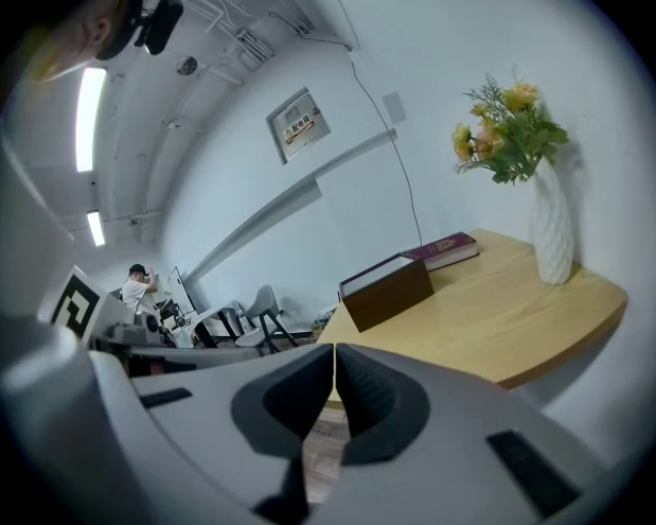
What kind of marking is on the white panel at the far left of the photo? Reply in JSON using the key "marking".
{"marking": "black and white square marker"}
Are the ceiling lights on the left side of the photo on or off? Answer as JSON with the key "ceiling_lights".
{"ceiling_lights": "on"}
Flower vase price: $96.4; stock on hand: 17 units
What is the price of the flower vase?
$96.4
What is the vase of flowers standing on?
a light wooden table
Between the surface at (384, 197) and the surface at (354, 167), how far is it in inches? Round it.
~12 inches
